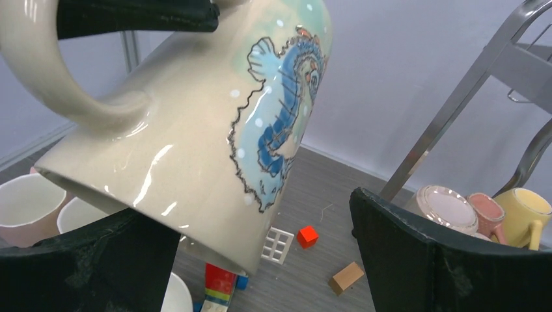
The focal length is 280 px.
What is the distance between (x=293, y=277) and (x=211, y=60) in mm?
411

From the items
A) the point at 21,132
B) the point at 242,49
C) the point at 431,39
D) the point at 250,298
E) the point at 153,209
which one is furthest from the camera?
the point at 21,132

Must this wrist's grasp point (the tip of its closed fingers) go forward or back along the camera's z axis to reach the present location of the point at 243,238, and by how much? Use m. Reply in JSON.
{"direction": "back", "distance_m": 0.052}

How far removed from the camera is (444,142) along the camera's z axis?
1.905 ft

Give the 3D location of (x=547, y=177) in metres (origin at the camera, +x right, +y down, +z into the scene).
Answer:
(0.531, 0.035, 0.539)

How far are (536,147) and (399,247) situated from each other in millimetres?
485

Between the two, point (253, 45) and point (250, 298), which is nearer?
point (253, 45)

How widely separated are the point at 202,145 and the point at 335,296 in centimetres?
42.3

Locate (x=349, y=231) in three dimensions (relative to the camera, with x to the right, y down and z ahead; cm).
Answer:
(14.4, 13.5, 52.5)

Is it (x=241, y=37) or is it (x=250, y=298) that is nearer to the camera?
(x=241, y=37)

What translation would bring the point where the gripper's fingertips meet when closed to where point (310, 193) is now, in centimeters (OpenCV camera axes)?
(8.0, 5.2, 43.1)

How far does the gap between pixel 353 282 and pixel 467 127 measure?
0.378 metres

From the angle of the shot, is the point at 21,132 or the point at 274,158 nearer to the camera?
the point at 274,158

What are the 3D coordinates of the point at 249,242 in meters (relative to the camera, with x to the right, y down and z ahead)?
(-0.008, 0.029, 0.100)

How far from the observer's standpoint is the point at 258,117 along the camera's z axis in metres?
0.102

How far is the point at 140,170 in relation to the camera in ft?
0.268

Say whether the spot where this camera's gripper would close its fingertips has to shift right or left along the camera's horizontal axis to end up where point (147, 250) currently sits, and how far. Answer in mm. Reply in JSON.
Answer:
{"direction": "left", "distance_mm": 44}

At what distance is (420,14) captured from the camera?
1.549 feet

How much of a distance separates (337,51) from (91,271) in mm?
570

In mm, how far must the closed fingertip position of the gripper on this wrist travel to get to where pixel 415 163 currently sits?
309

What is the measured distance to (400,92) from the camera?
0.557 metres

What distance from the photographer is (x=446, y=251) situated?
6.9cm

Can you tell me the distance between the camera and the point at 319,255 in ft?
1.573

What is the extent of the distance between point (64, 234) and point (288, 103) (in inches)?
3.44

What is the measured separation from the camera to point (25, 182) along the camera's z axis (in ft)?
1.162

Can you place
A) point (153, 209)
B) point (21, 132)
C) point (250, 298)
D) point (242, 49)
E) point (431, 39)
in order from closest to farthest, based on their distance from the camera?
point (153, 209), point (242, 49), point (250, 298), point (431, 39), point (21, 132)

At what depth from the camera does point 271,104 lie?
107mm
